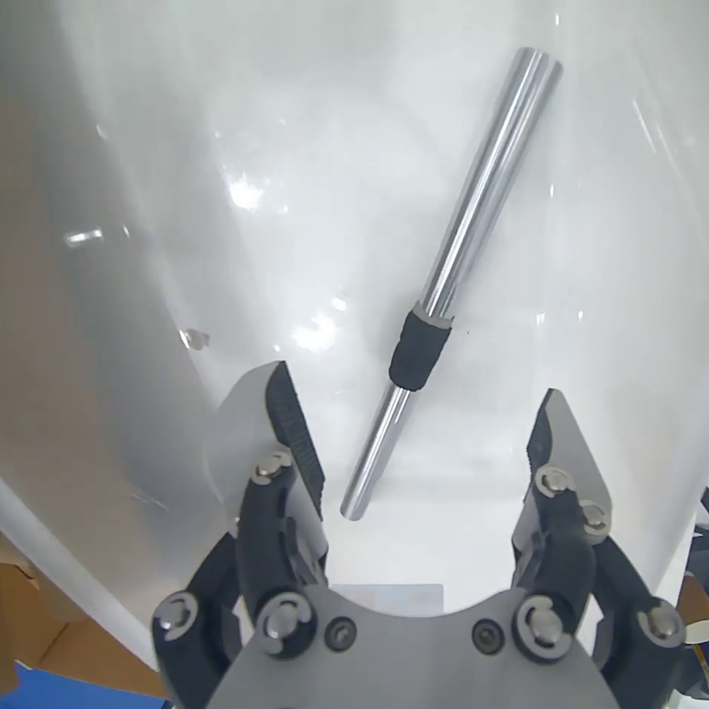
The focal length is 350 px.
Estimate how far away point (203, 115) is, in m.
0.12
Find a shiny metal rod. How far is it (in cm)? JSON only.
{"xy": [476, 192], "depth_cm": 12.9}
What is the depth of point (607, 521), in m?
0.08
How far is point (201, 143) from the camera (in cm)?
13.0
